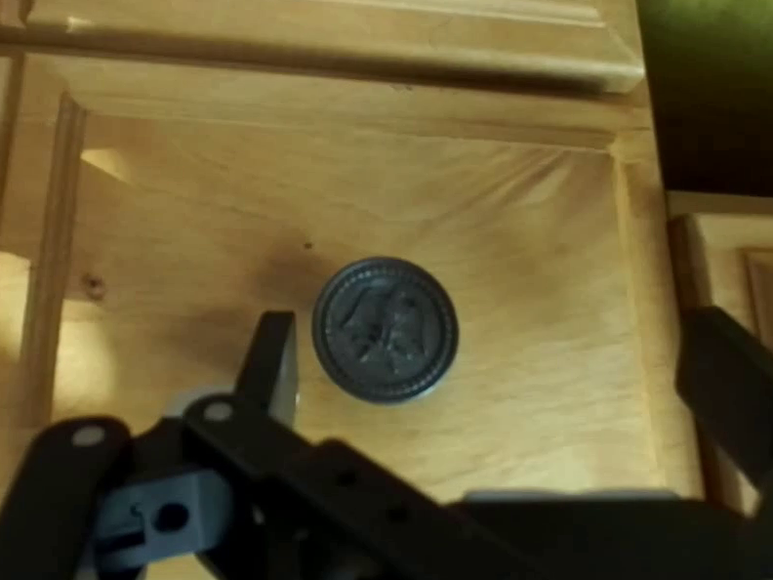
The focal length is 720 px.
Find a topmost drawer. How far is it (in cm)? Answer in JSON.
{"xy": [169, 179], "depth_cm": 17.1}
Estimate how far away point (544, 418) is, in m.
0.169
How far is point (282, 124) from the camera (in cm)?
18.1
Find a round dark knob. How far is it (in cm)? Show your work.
Pixel: (384, 331)
Endpoints: (351, 263), (417, 396)
Span in pixels = sqrt((417 - 351)**2 + (396 - 263)**2) = 148 px
Physical span ~ 3.1 cm
Depth = focal length * physical span / span in pixels = 720 * 3.1 / 148 = 15.1 cm
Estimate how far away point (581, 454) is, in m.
0.169
